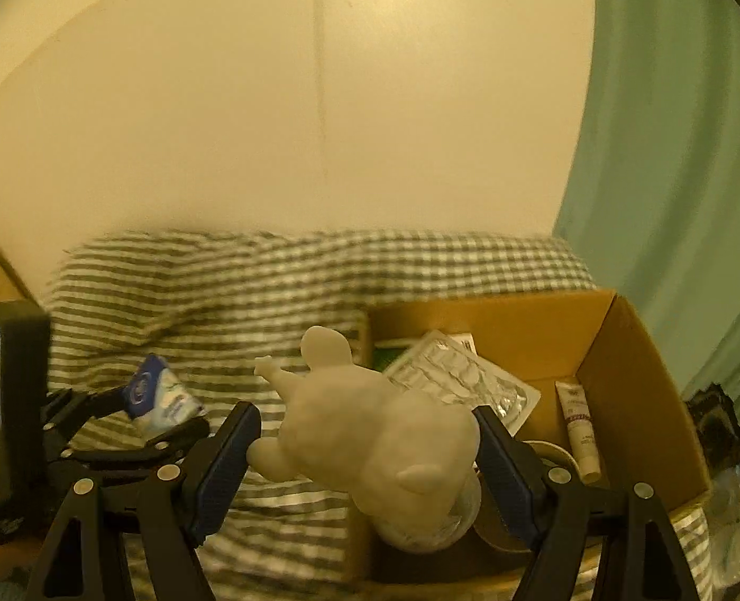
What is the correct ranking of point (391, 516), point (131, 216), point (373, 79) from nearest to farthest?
point (391, 516), point (373, 79), point (131, 216)

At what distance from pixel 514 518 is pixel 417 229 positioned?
0.389 meters

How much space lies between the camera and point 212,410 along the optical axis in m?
0.287

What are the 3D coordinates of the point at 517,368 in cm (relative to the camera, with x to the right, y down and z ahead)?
(13.0, 5.8, 26.4)

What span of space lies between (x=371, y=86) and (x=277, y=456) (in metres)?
0.354

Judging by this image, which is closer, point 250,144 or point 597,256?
point 250,144

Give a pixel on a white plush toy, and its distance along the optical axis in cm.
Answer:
[376, 442], 8.9 cm

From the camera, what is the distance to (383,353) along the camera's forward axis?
8.96 inches

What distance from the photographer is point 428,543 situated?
0.128 m

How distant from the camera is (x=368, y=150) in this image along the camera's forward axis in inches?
13.99

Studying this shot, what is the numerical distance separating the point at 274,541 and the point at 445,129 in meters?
0.423

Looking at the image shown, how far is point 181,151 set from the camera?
0.342 m

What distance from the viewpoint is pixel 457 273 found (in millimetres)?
357

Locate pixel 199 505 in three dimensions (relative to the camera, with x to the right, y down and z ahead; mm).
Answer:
(-41, 48, 59)

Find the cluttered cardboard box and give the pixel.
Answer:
[635, 378]

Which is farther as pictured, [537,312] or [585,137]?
[585,137]

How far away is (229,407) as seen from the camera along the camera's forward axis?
0.940ft

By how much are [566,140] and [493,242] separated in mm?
174

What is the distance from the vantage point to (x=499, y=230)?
0.420 meters
